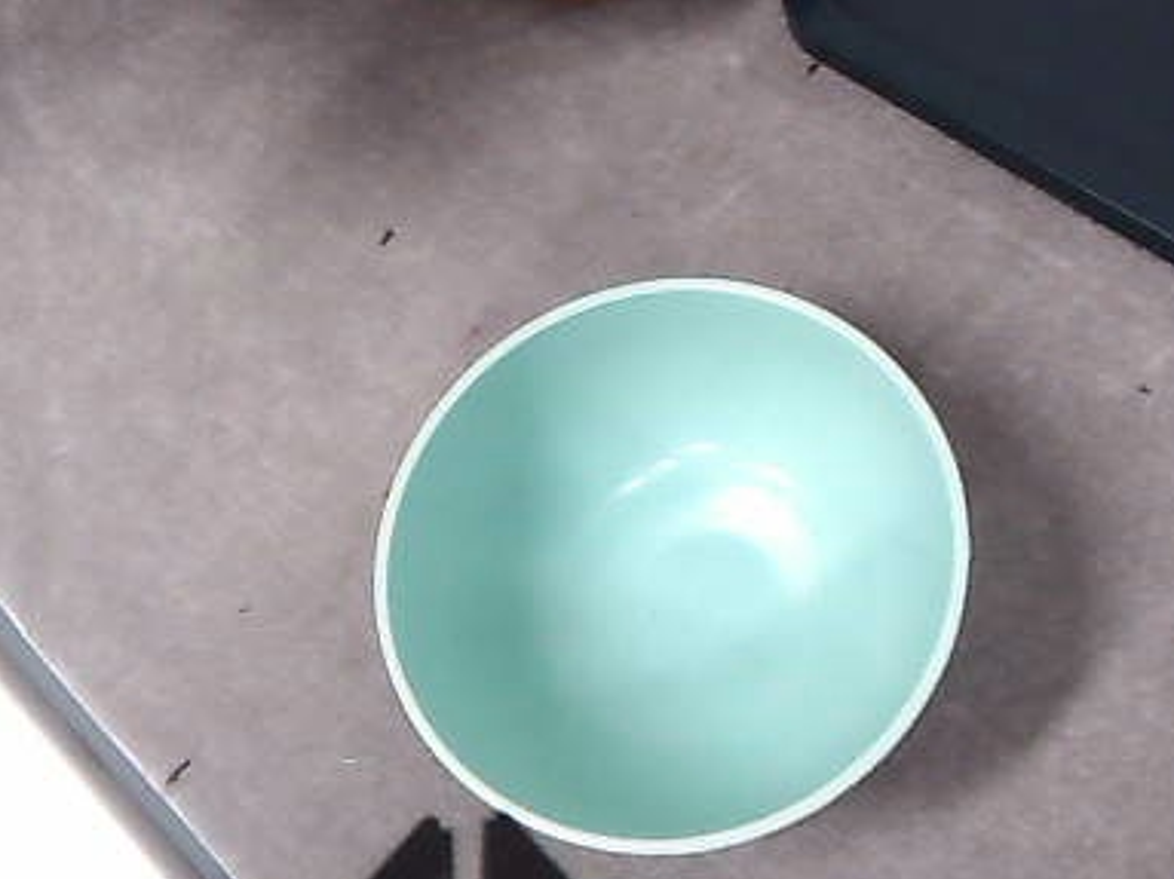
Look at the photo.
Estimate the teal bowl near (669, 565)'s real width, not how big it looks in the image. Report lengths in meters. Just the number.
0.121
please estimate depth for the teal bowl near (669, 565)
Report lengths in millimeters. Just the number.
331
